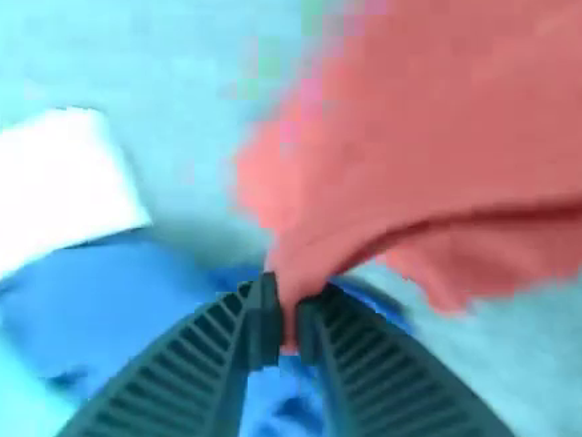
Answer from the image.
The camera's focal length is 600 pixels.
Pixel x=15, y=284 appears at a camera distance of 11.8 inches.
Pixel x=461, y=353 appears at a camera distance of 10.9 inches.
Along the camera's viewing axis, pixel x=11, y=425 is 10.6 inches out.
